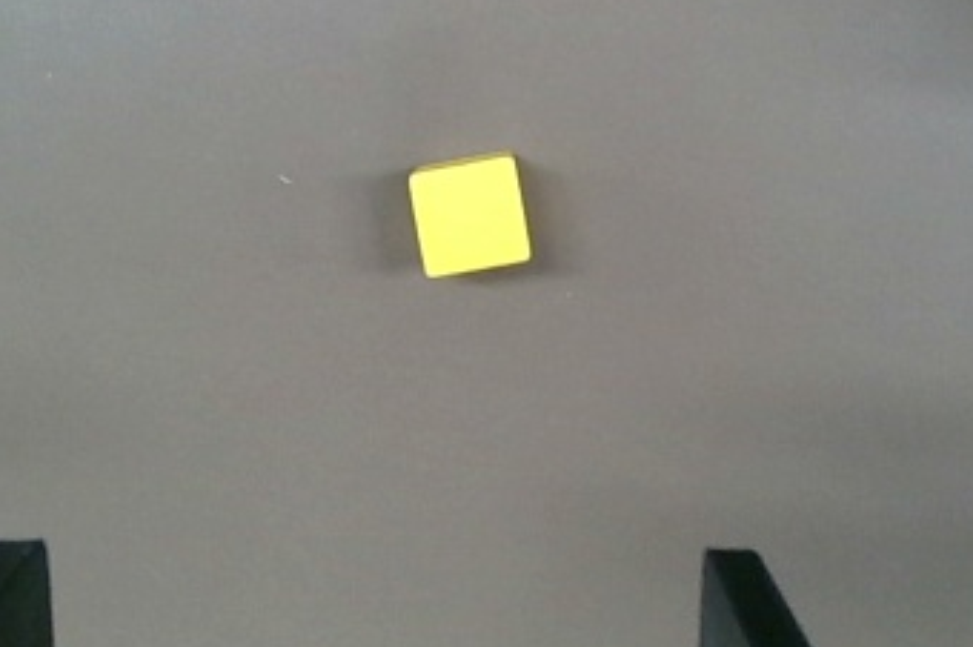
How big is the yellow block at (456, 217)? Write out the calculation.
Real size ≈ 5.0 cm
Edge pixels: (415, 225), (522, 205)
Size in the image = √((522 - 415)² + (225 - 205)²) = 109 px
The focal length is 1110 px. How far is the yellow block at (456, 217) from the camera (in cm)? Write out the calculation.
Depth = focal length × real size / size in the image = 1110 × 5.0 / 109 = 50.9 cm
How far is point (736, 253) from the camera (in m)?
0.56
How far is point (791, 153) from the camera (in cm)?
55.1
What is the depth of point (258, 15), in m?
0.56
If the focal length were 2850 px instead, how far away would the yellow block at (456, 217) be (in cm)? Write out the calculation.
Depth = focal length × real size / size in the image = 2850 × 5.0 / 109 = 130.7 cm
